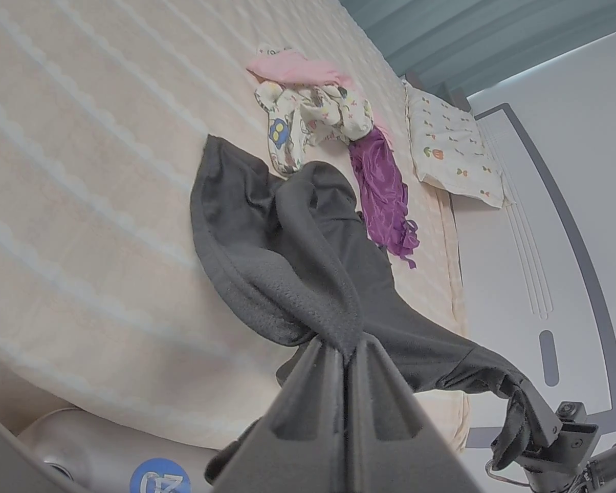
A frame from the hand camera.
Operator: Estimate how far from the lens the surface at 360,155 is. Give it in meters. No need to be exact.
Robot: Approximately 0.54 metres.
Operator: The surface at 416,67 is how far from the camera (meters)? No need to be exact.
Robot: Approximately 1.33 metres.
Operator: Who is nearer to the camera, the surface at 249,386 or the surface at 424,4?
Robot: The surface at 249,386.
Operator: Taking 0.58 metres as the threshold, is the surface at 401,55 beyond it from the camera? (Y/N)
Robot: Y.
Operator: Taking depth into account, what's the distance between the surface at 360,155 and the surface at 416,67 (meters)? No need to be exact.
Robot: Approximately 1.33 metres.
